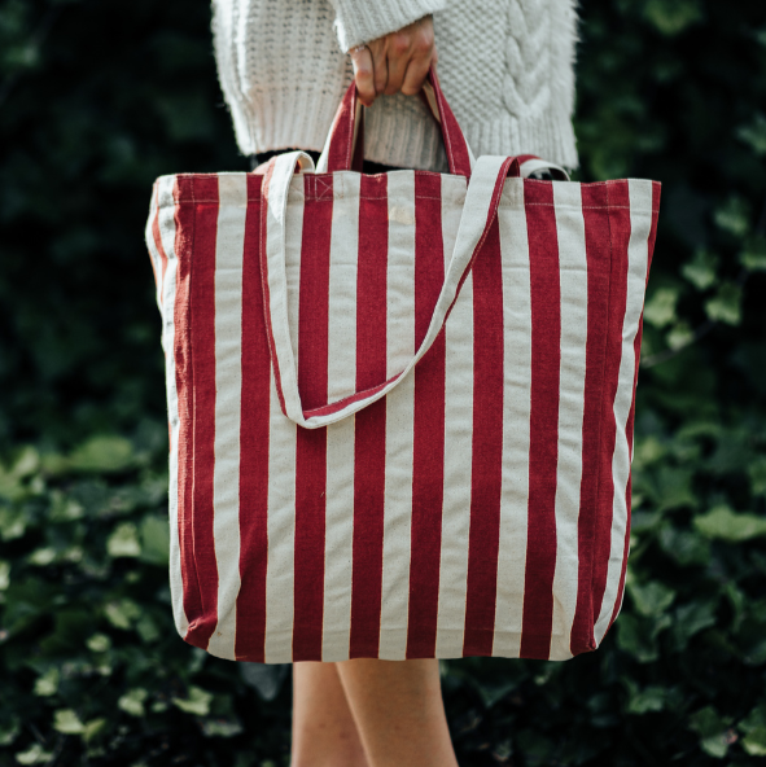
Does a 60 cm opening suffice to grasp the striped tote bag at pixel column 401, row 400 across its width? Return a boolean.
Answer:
true
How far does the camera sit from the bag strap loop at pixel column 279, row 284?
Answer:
The bag strap loop at pixel column 279, row 284 has a depth from the camera of 104.5 cm.
